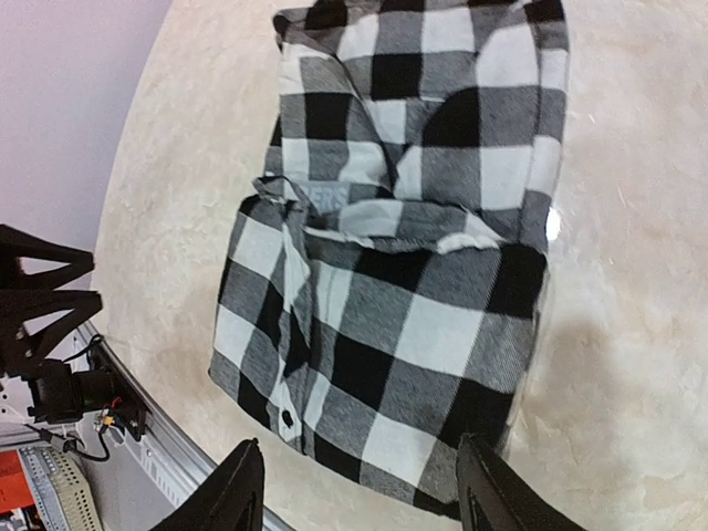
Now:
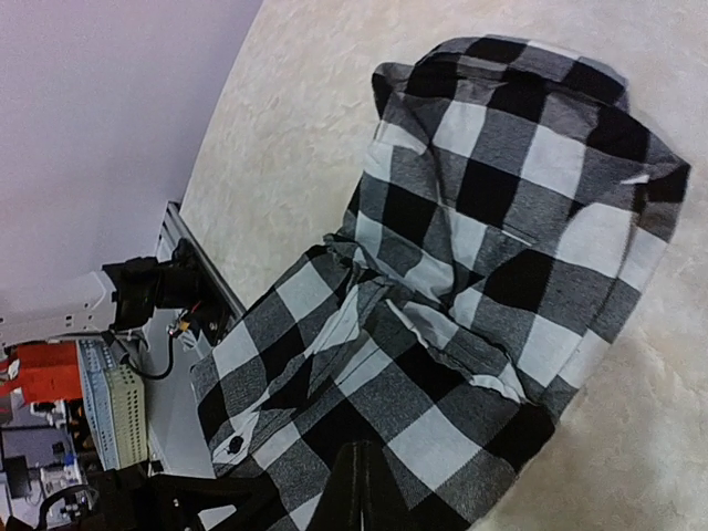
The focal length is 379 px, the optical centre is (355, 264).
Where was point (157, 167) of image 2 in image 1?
hidden
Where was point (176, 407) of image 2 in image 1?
[121, 500]
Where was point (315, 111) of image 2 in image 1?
[181, 211]
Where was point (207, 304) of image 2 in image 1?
[124, 401]
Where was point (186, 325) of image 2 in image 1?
[110, 420]
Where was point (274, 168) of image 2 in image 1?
[156, 269]
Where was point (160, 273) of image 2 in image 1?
[77, 379]
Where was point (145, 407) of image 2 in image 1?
[95, 505]
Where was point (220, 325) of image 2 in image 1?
[140, 422]
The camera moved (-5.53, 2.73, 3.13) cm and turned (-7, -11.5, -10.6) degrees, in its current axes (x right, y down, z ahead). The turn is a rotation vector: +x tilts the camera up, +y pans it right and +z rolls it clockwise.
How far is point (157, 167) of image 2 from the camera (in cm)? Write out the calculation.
In image 1: hidden, so can't triangulate
Estimated depth ≈ 58.9 cm
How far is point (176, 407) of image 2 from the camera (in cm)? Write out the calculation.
In image 1: (121, 500)
Lens distortion: too large to triangulate
Estimated depth ≈ 59.2 cm
